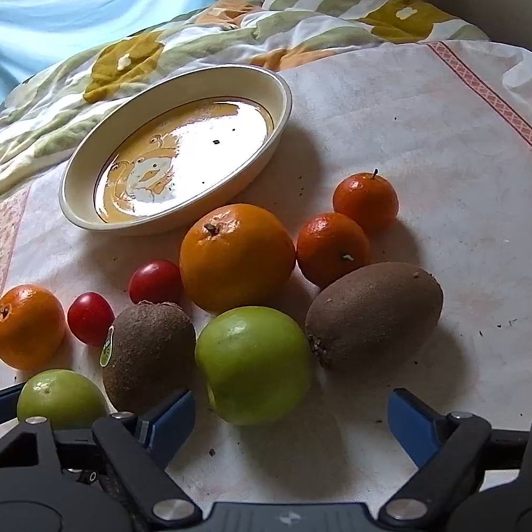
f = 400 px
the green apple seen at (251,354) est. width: 5 cm
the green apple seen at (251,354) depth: 16 cm
